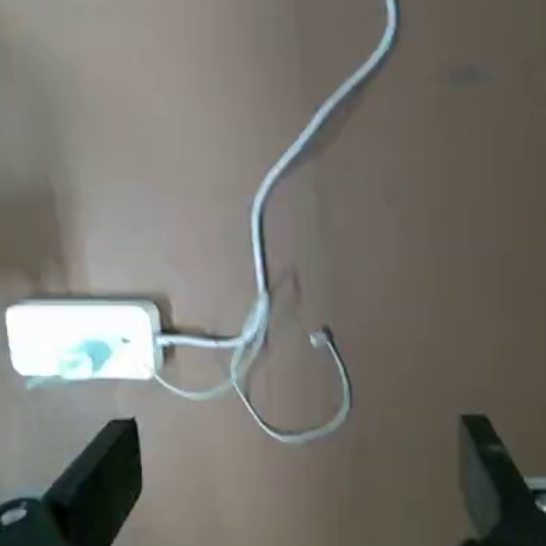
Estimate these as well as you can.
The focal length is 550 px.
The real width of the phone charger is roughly 9.7 cm.
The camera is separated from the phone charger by 64.1 cm.
